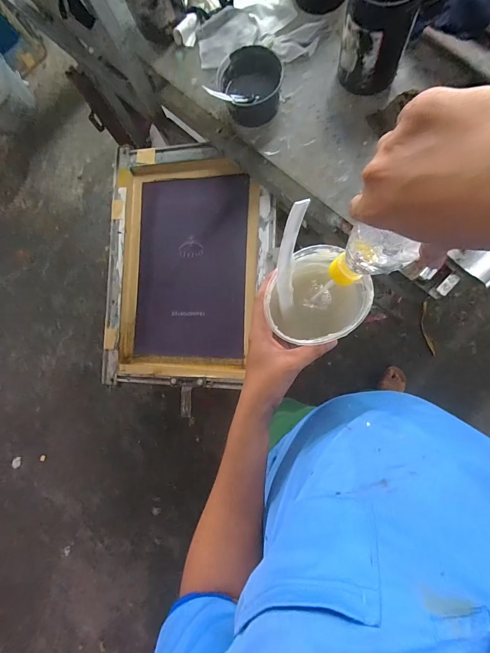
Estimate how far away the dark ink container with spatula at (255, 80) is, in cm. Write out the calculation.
Edge pixels: (250, 45), (250, 128)
Real span: about 14.9 cm
Span in pixels = 128 - 45 = 83 px
Focal length: about 330 px
Distance from the camera = focal length * real span / span in pixels = 330 * 14.9 / 83 = 59.2 cm
